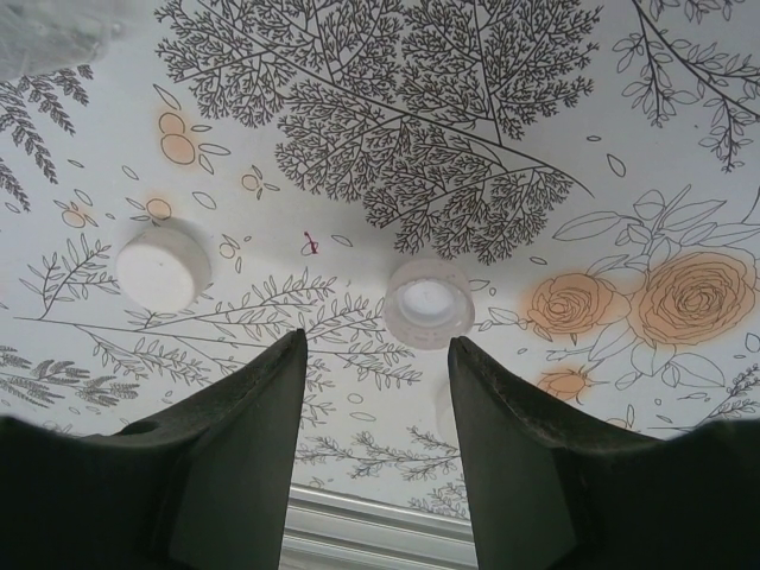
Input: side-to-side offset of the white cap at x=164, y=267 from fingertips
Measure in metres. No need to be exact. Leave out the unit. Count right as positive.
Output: -0.07
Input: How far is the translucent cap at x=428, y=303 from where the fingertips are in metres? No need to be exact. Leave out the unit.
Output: 0.02
